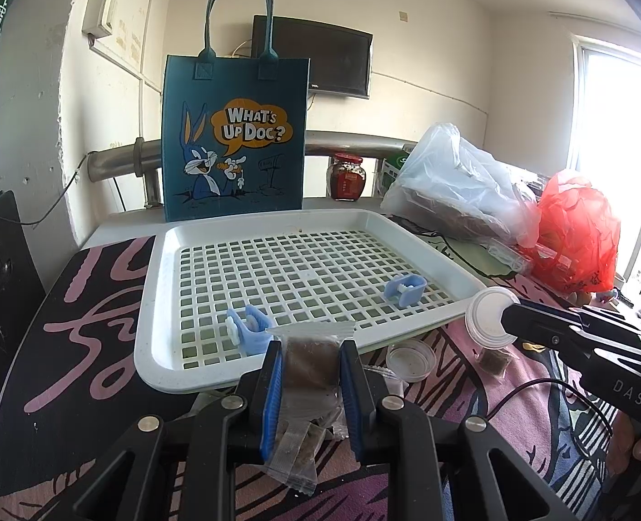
- Depth check: which is nearer the camera, the spot at (449, 227) or the spot at (77, 354)?
- The spot at (77, 354)
- What is the distance between the spot at (285, 378) and the spot at (403, 62), measured point to point? Round it. Don't use digits.
- Two hundred seventeen centimetres
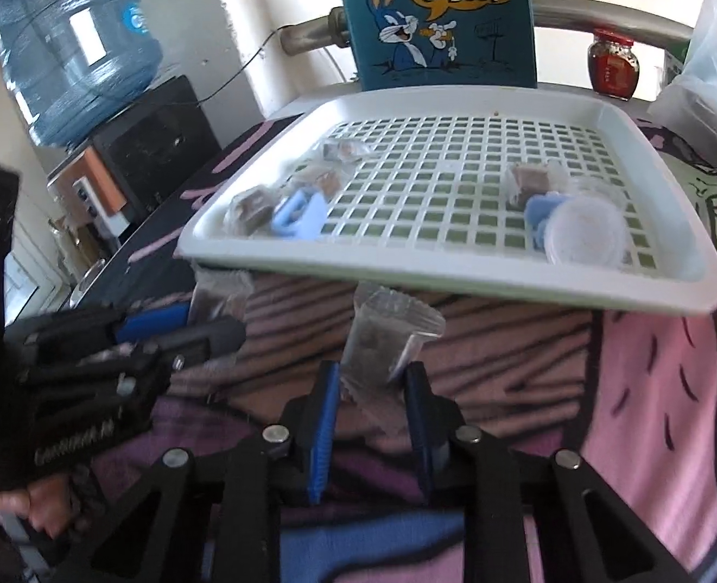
- Depth check: which is nearer the camera, the spot at (315, 476) or the spot at (455, 136)?
- The spot at (315, 476)
- What is the distance between the spot at (315, 476) and the spot at (136, 490), measured point to point? Round it. Don't use digits.
- Four centimetres
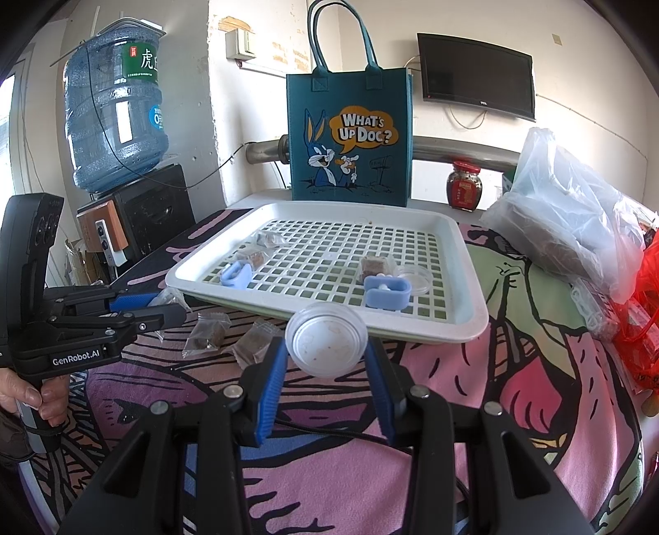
- Depth check: which is nearer the camera, the spot at (222, 236) or the spot at (376, 367)?
- The spot at (376, 367)
- What is the distance between the spot at (514, 240) and the spot at (537, 329), measured point to point? Round it. Don't use digits.
- Nineteen centimetres
